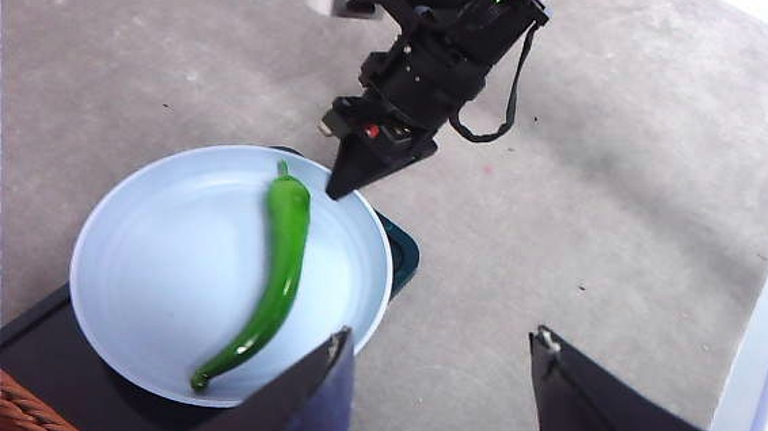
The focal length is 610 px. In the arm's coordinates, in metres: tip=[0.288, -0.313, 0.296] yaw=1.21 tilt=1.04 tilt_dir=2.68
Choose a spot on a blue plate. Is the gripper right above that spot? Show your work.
Blue plate: at (149, 263)
Spot straight below the gripper: below the image
Gap right in the image ≈ -0.160 m
Gap up in the image ≈ 0.179 m
Image right, in the arm's axes = (cos(yaw), sin(yaw)) = (cos(1.21), sin(1.21)) = (0.353, 0.936)
Image up, in the arm's axes = (-sin(yaw), cos(yaw)) = (-0.936, 0.353)
Move = gap right × image right + gap up × image up = -0.160 × (0.353, 0.936) + 0.179 × (-0.936, 0.353) = (-0.224, -0.087) m
Goal = tip + move = (0.288, -0.313) + (-0.224, -0.087) = (0.064, -0.400) m
Length of the move = √((-0.224)² + (-0.087)²) = 0.240 m
Lined up (within 0.02 m)? 0.240 ≥ 0.02, so no
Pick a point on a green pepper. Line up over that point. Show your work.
Green pepper: at (272, 286)
Spot straight below the gripper: below the image
Gap right in the image ≈ -0.077 m
Gap up in the image ≈ 0.162 m
Image right, in the arm's axes = (cos(yaw), sin(yaw)) = (cos(1.21), sin(1.21)) = (0.353, 0.936)
Image up, in the arm's axes = (-sin(yaw), cos(yaw)) = (-0.936, 0.353)
Move = gap right × image right + gap up × image up = -0.077 × (0.353, 0.936) + 0.162 × (-0.936, 0.353) = (-0.179, -0.015) m
Goal = tip + move = (0.288, -0.313) + (-0.179, -0.015) = (0.109, -0.328) m
Length of the move = √((-0.179)² + (-0.015)²) = 0.180 m
Lined up to begin with (within 0.02 m)? 0.180 ≥ 0.02, so no
